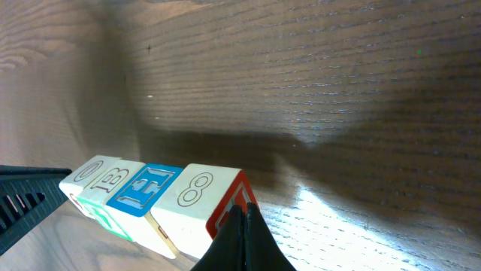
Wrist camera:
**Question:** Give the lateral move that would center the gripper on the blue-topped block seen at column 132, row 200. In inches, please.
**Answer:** Something like 1.9 in left.

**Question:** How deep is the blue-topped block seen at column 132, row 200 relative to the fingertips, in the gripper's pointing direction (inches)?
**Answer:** Something like 0.6 in.

